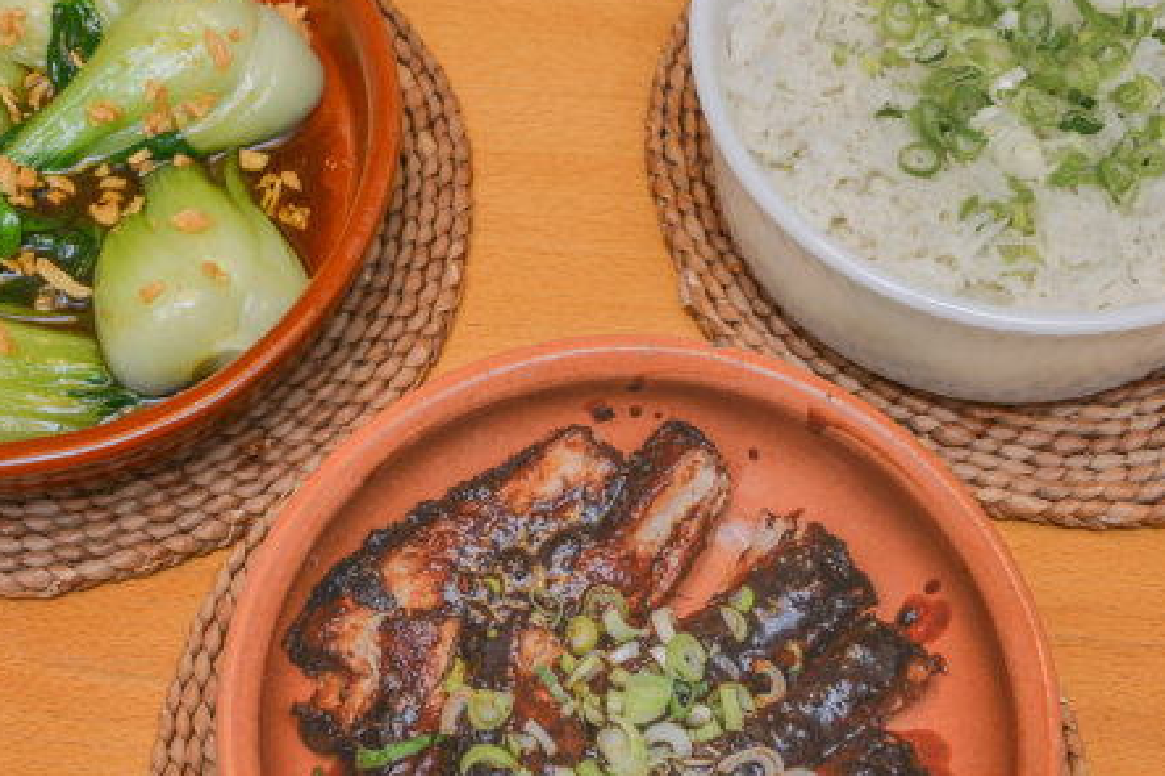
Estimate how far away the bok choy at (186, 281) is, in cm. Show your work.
Edge pixels: (102, 358), (281, 231)
Real size ≈ 6.4 cm
Size in pixels = sqrt((281 - 102)^2 + (358 - 231)^2) = 219 px
Focal length ≈ 2130 px
Depth = focal length * real size / size in pixels = 2130 * 6.4 / 219 = 62.2 cm
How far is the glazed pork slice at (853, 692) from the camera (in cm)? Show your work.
Edge pixels: (782, 763), (910, 637)
Real size ≈ 4.9 cm
Size in pixels = sqrt((910 - 782)^2 + (763 - 637)^2) = 180 px
Depth = focal length * real size / size in pixels = 2130 * 4.9 / 180 = 58.0 cm
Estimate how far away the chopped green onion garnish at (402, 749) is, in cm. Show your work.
Edge pixels: (355, 761), (437, 742)
Real size ≈ 2.3 cm
Size in pixels = sqrt((437 - 355)^2 + (761 - 742)^2) = 84 px
Depth = focal length * real size / size in pixels = 2130 * 2.3 / 84 = 58.3 cm
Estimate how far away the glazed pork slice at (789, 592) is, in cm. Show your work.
Edge pixels: (708, 671), (848, 548)
Real size ≈ 5.2 cm
Size in pixels = sqrt((848 - 708)^2 + (671 - 548)^2) = 186 px
Depth = focal length * real size / size in pixels = 2130 * 5.2 / 186 = 59.5 cm
